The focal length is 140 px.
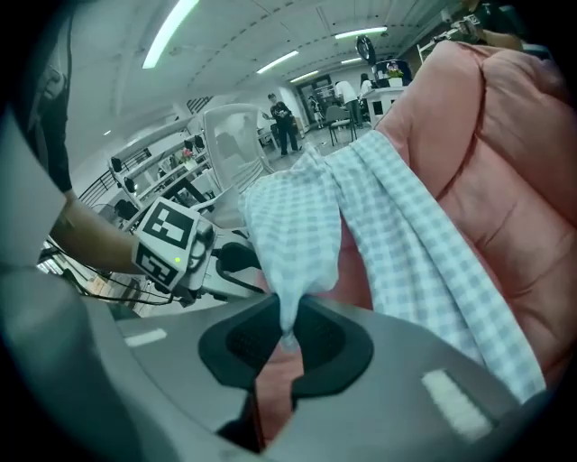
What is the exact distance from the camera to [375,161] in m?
0.208

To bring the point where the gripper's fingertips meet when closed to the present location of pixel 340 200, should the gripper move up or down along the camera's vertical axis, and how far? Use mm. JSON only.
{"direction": "up", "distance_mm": 99}

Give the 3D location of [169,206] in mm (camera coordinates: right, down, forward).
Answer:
(-161, -27, 144)

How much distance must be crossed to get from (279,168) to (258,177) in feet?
7.101

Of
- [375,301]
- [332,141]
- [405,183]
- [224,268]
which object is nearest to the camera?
[375,301]

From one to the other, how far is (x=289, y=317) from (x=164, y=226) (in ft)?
0.555

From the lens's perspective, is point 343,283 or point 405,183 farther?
point 343,283

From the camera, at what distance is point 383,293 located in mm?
142

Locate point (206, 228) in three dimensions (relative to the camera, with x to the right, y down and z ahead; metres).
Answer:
(-0.117, 0.003, 0.168)

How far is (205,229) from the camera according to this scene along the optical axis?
166 millimetres

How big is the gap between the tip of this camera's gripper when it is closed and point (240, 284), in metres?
0.102

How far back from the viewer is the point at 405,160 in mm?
198

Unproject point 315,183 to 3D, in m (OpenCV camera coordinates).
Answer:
(0.045, -0.081, 0.249)

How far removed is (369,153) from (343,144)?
2.852m

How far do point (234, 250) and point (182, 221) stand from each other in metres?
0.094

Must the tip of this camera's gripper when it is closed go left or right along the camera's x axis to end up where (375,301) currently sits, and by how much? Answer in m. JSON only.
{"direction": "right", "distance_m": 0.112}

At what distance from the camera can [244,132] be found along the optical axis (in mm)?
606

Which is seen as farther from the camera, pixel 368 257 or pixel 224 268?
pixel 224 268

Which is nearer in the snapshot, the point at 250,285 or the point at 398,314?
the point at 398,314

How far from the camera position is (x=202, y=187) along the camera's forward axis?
1538 millimetres

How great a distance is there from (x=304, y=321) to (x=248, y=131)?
844 mm

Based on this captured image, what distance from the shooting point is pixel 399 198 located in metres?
0.168

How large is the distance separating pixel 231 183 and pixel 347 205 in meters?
0.536

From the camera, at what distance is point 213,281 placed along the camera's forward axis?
0.520 ft

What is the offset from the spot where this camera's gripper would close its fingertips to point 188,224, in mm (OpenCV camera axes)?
(-126, -56, 46)

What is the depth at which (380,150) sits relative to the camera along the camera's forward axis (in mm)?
206

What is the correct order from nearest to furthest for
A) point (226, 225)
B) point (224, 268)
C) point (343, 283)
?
point (224, 268) → point (343, 283) → point (226, 225)
